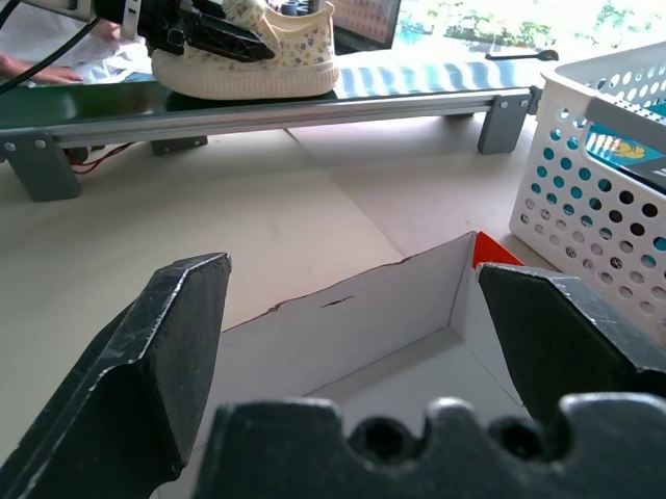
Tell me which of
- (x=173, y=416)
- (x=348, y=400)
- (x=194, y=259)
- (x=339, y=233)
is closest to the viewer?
(x=173, y=416)

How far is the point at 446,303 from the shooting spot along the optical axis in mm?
246

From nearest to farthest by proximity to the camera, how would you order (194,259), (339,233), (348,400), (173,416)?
(173,416) < (194,259) < (348,400) < (339,233)

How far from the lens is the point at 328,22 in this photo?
0.35 m

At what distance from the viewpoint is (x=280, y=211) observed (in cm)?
36.7

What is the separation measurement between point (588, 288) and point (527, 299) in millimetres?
11

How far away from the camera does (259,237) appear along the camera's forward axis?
1.118ft

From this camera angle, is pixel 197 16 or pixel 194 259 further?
pixel 197 16

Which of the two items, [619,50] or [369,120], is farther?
[369,120]

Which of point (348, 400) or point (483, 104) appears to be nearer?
point (348, 400)

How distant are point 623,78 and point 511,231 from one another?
0.14m

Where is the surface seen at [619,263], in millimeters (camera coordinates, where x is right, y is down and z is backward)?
(189, 9, -266)

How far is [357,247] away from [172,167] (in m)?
0.21

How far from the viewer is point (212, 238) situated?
0.34 m

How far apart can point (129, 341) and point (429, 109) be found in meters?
0.39

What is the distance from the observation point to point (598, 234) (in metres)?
0.27

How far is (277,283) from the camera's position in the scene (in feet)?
0.99

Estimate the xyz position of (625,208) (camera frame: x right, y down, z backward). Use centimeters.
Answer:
(17.9, -2.5, -24.7)

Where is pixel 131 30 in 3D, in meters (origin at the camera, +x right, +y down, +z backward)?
(-0.146, -0.162, -0.301)

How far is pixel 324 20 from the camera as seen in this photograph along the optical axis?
1.142ft

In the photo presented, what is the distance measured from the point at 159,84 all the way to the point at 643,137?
1.286ft

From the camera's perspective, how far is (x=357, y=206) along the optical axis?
1.228 ft

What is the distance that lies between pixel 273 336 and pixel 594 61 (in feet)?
0.93
